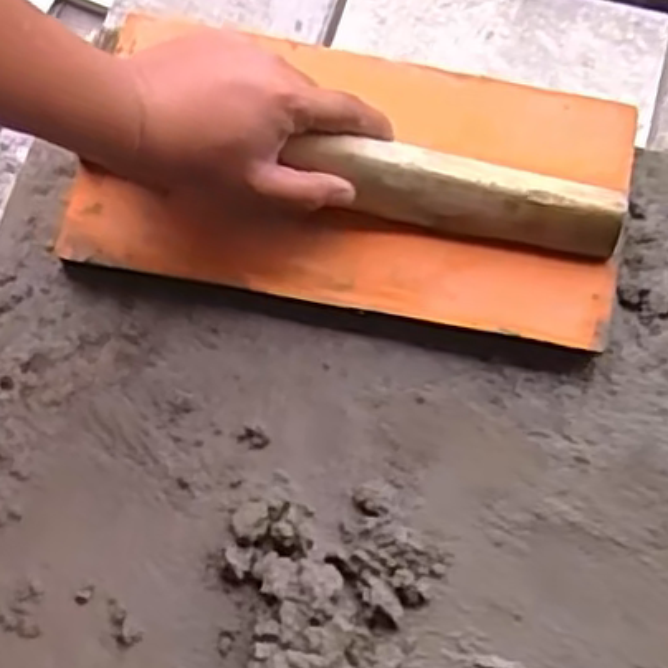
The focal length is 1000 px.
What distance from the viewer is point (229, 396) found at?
594 mm

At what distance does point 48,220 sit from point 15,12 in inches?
8.32

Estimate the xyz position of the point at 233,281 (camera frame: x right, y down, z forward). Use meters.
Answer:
(-0.059, -0.031, 0.591)

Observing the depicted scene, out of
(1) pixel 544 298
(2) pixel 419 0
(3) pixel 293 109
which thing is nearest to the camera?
(3) pixel 293 109

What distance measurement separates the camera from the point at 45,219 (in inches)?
24.30

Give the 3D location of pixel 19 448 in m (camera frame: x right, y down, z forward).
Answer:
(-0.181, 0.065, 0.590)

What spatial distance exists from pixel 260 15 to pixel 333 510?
0.342 metres

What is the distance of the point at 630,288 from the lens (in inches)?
23.76

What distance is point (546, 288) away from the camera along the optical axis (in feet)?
1.914

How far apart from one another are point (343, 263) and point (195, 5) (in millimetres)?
234

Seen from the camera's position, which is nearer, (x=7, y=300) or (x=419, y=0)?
(x=7, y=300)

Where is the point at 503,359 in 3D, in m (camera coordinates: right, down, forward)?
(0.101, 0.014, 0.596)

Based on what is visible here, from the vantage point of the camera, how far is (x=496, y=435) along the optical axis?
591 millimetres

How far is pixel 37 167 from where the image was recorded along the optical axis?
2.077 feet

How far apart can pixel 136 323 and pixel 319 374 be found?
0.377 feet

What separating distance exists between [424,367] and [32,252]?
0.818ft

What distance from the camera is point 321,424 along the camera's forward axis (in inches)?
23.15

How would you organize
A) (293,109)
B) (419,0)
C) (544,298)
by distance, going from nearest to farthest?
(293,109) → (544,298) → (419,0)

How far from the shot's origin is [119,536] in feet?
1.897

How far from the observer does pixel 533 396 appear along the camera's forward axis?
59.3cm

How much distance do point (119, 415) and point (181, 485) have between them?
54 mm

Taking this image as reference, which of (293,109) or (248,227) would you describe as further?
(248,227)

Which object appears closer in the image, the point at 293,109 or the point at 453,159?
the point at 293,109
